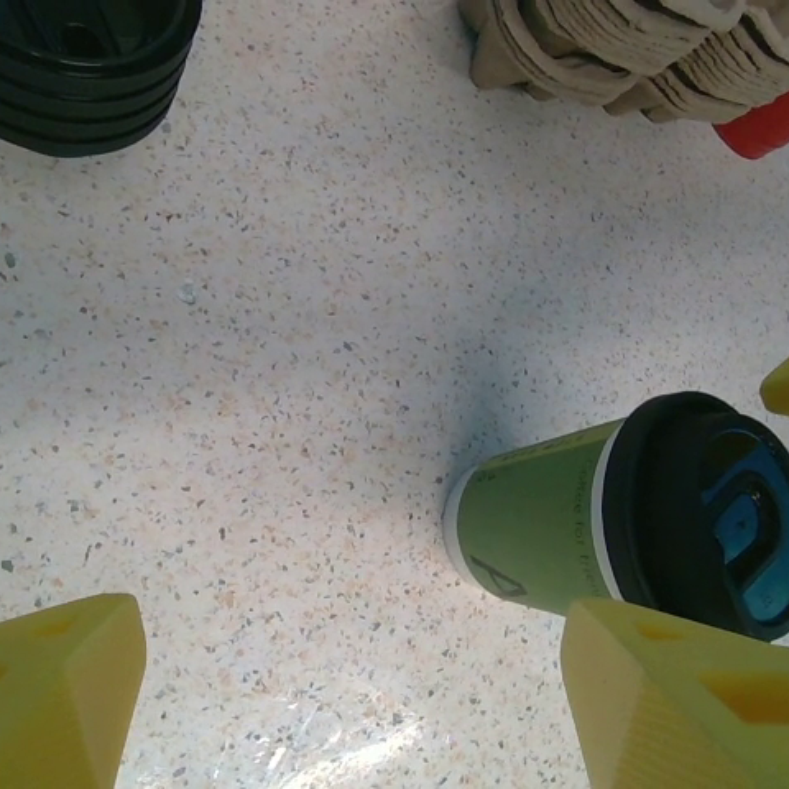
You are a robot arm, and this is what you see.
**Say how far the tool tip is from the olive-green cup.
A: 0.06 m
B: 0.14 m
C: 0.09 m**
B: 0.14 m

